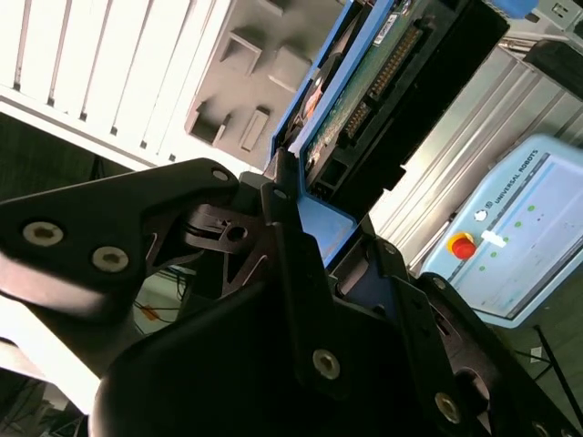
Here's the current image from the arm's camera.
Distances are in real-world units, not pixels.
Could you work out the distance between the spot at pixel <352, 185> and the spot at pixel <311, 354>? ~3.0 in.
Can you tell how much farther the camera is from the spot at pixel <519, 287> than from the spot at pixel <296, 227>? ~18.4 in.
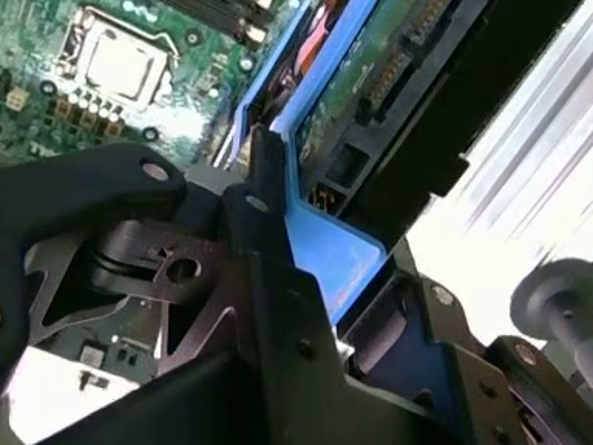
Could you work out the distance between the spot at pixel <564, 342> and the spot at pixel <309, 342>? ~18.7 in.
Can you tell how much farther the camera is from the spot at pixel <17, 91> than from the spot at pixel <357, 320>? ~10.7 in.
